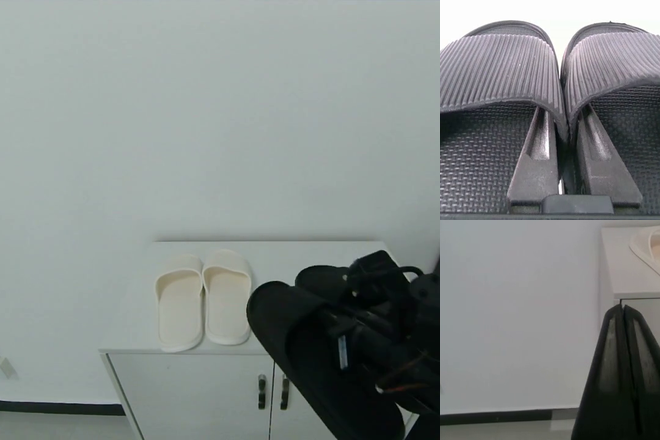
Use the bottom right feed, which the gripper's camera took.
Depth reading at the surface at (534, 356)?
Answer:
About 27.1 inches.
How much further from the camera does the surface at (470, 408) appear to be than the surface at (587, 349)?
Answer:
About 7.4 inches.
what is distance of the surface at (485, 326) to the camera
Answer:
About 25.1 inches.
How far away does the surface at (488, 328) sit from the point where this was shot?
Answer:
About 25.3 inches.
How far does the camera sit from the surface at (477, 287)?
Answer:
About 22.7 inches.
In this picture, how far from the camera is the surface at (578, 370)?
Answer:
About 28.1 inches.
